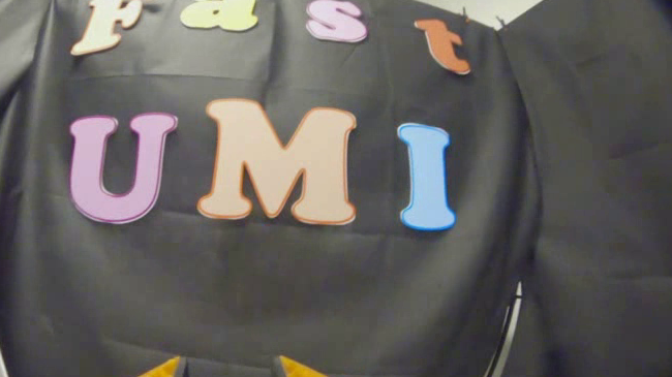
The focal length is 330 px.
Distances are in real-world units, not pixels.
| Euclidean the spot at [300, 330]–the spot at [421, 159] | 541 mm |
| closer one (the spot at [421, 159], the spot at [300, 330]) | the spot at [300, 330] |
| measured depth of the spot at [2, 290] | 480 mm |
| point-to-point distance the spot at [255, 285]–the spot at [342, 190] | 305 mm |
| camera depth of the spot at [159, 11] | 782 mm |
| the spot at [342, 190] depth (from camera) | 753 mm |
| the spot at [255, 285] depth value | 664 mm |
